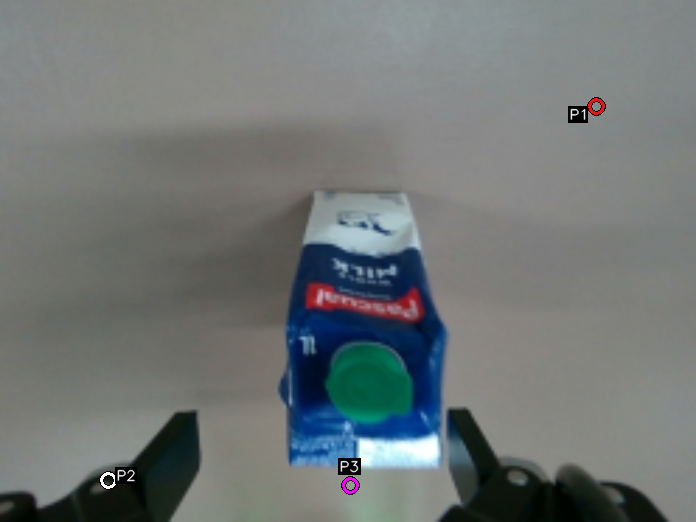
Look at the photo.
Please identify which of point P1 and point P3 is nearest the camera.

Point P1

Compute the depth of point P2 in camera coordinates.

0.105 m

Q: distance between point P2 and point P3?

0.438 m

